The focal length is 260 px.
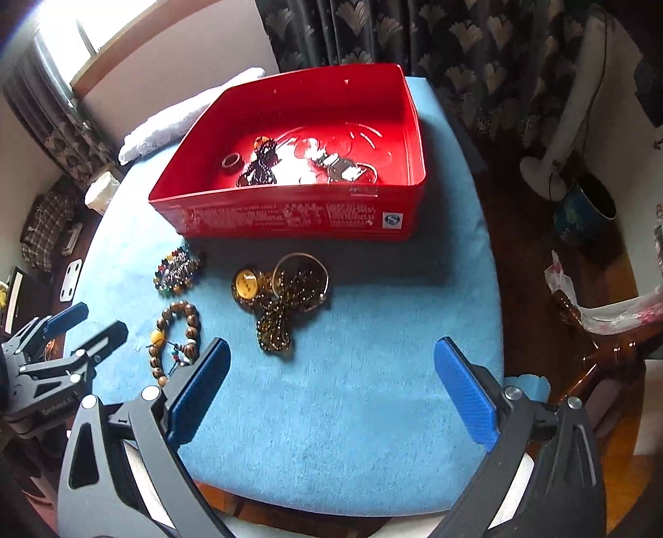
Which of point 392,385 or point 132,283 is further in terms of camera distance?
point 132,283

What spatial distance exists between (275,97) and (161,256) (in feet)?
0.87

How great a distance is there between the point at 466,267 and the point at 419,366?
0.09 m

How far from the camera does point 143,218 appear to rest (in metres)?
0.28

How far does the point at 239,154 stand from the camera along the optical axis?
278mm

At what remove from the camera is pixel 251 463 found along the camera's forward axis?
14.5 cm

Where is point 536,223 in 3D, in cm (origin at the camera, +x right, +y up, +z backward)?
(78.7, 18.5, -73.4)

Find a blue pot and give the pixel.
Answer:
(584, 211)

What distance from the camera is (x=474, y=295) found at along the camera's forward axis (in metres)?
0.18

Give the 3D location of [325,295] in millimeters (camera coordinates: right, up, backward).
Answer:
(-6, -18, -191)

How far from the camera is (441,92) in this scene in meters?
0.76

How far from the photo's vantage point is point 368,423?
0.15 metres

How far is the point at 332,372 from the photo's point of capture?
17.1 centimetres

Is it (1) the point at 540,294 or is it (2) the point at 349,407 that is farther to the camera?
(1) the point at 540,294

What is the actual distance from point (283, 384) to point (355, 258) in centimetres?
11.4

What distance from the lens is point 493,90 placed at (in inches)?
24.14

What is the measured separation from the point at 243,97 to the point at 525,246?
93.2cm

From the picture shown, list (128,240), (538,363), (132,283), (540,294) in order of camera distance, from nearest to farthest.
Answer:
(132,283) < (128,240) < (538,363) < (540,294)
